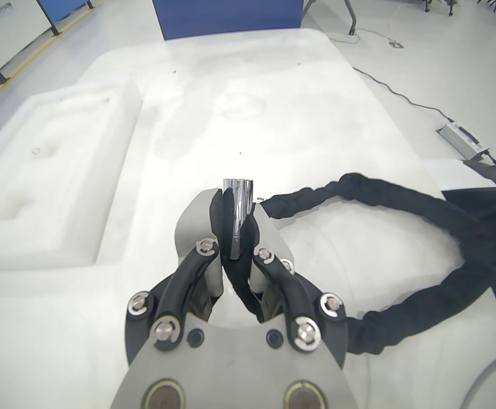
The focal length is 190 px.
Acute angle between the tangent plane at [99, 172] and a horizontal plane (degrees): 89°
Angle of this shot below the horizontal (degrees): 60°
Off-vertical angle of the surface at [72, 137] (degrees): 85°
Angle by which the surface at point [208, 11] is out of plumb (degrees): 3°
